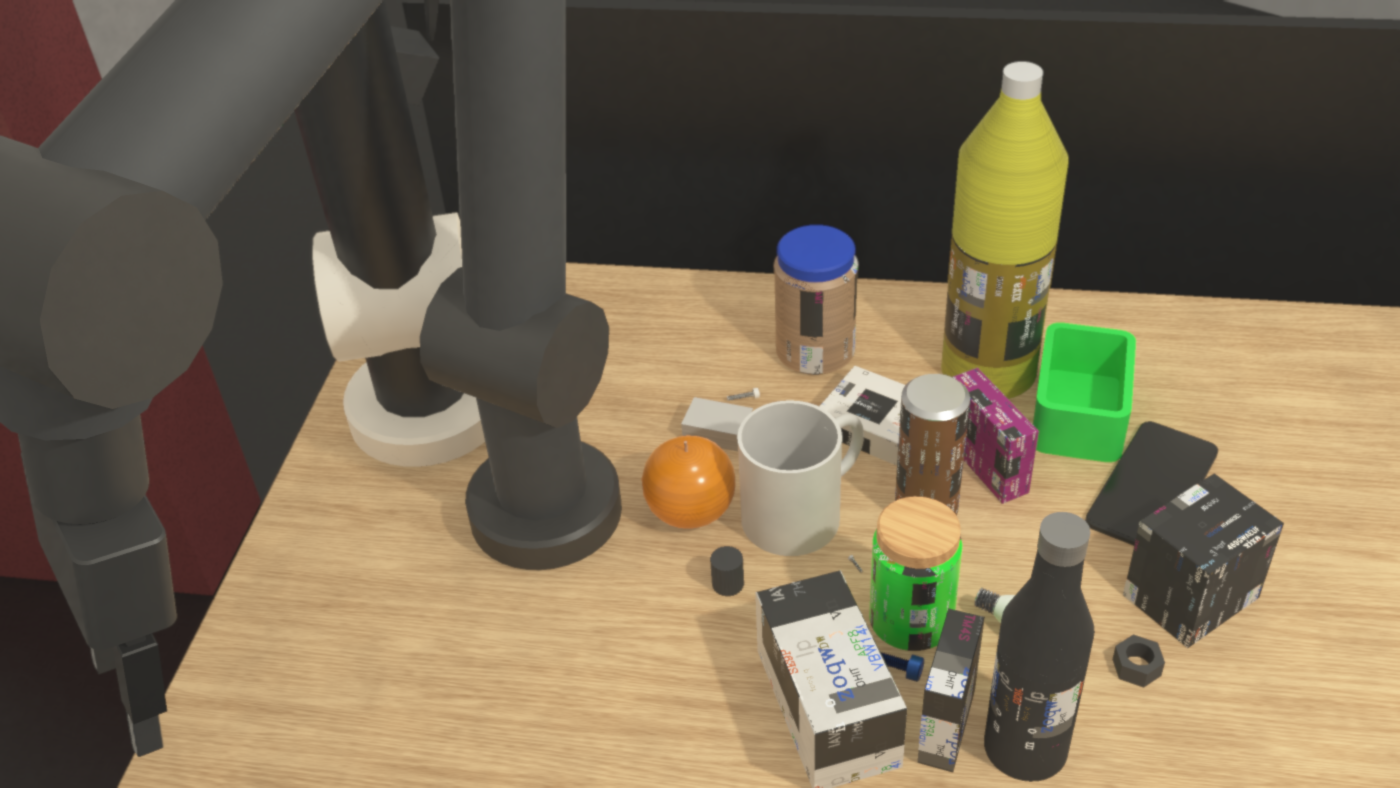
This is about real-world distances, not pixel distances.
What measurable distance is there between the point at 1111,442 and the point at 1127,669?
0.758ft

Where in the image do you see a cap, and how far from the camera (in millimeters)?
(727, 571), 1122 millimeters

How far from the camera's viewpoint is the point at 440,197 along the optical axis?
323.5 cm

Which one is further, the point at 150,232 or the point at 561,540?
the point at 561,540

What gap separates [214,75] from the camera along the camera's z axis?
67.0 cm

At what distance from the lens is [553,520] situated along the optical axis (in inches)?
45.89

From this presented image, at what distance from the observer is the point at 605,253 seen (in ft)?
5.615

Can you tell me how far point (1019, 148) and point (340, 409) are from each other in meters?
0.656

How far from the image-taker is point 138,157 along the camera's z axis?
640mm

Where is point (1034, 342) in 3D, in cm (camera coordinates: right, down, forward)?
(29.7, -4.6, 126.4)

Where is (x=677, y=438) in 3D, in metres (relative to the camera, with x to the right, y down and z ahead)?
(-0.019, 0.037, 1.183)

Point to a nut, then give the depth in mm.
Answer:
[1140,651], 1074 mm

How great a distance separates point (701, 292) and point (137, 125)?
82.9 cm

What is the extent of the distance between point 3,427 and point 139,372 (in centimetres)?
174.1

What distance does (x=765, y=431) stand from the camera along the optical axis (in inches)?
46.40

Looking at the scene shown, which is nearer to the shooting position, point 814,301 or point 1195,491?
point 1195,491

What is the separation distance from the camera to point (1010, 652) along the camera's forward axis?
3.050ft

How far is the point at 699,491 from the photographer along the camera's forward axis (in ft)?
3.777

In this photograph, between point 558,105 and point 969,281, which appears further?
point 969,281
